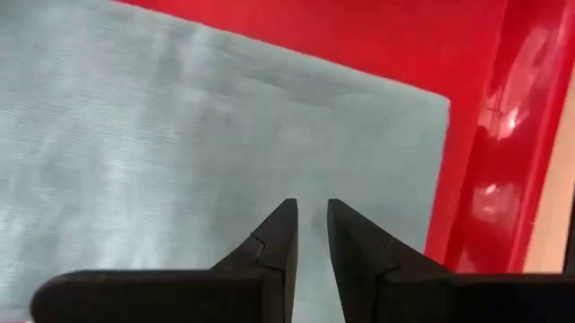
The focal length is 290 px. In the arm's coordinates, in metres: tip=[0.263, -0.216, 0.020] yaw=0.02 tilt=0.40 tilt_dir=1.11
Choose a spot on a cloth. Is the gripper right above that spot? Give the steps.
Cloth: at (181, 144)
Spot straight below the gripper: (304, 207)
Offset right in the image: about -0.051 m
Offset up in the image: about 0.027 m
Image right, in the arm's axes = (cos(yaw), sin(yaw)) = (cos(0.02), sin(0.02)) = (1.000, 0.020)
Image up, in the arm's axes = (-sin(yaw), cos(yaw)) = (-0.020, 1.000)
Move = offset right * image right + offset up * image up = -0.051 * (1.000, 0.020) + 0.027 * (-0.020, 1.000) = (-0.052, 0.026) m
Goal = tip + move = (0.263, -0.216) + (-0.052, 0.026) = (0.211, -0.190) m
Length of the move = sqrt((-0.052)^2 + 0.026^2) = 0.058 m
Lined up (within 0.02 m)? 0.058 >= 0.02, so no
